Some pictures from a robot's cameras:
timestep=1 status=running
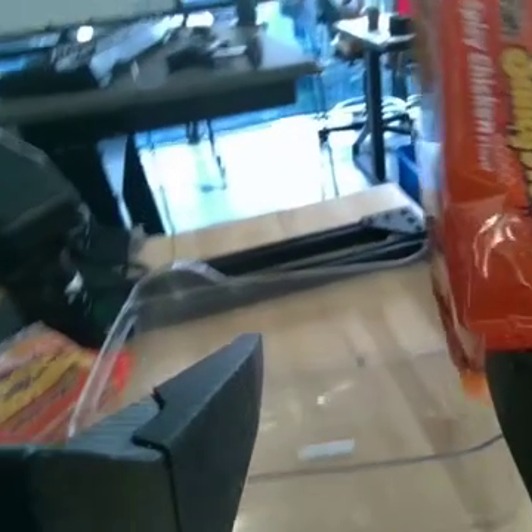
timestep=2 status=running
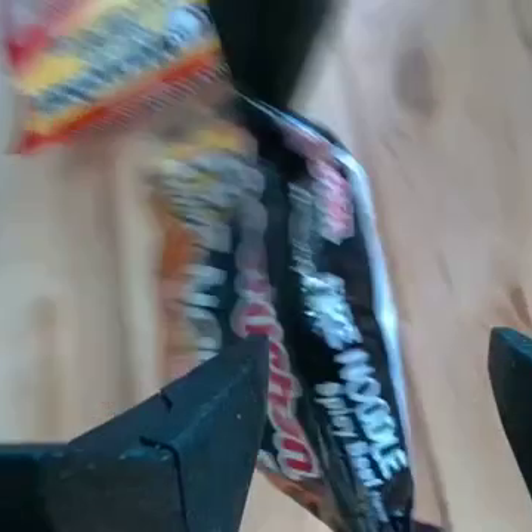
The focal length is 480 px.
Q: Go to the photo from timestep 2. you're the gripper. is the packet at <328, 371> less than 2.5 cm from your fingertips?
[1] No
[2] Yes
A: 2
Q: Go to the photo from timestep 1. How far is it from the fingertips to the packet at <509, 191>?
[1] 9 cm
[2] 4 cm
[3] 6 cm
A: 2
